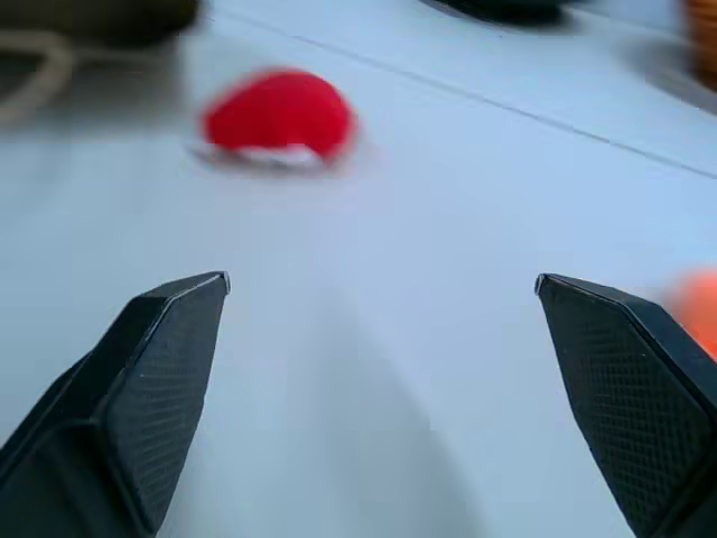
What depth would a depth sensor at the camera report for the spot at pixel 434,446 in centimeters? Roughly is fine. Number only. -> 13
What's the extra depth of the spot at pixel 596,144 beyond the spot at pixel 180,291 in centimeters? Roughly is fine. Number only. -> 22
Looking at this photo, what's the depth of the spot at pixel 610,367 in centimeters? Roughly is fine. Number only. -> 7
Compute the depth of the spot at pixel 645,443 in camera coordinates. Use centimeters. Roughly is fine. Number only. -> 6
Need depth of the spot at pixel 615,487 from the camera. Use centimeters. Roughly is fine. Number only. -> 7
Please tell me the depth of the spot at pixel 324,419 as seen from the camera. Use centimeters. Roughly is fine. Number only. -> 13
